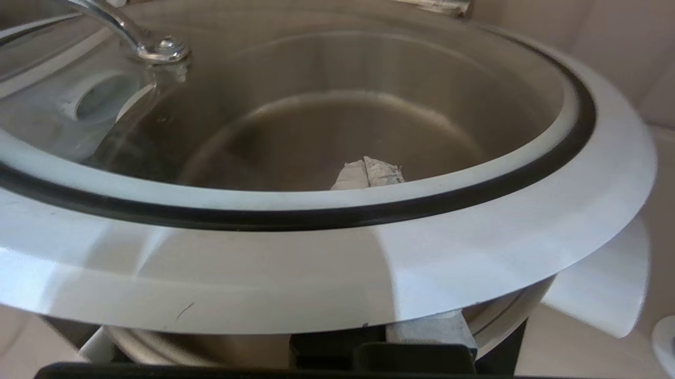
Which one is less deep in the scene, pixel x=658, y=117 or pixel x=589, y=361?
Pixel x=589, y=361.
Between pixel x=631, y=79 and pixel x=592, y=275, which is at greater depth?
Pixel x=631, y=79 lies farther out.
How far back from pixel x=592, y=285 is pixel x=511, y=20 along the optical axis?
Approximately 16.4 centimeters.
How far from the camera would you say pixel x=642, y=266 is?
Roughly 15.8 centimeters.
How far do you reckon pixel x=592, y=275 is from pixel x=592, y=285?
Best guess: 0.5 centimeters.
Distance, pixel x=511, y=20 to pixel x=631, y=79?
Roughly 12.0 centimeters in a straight line.
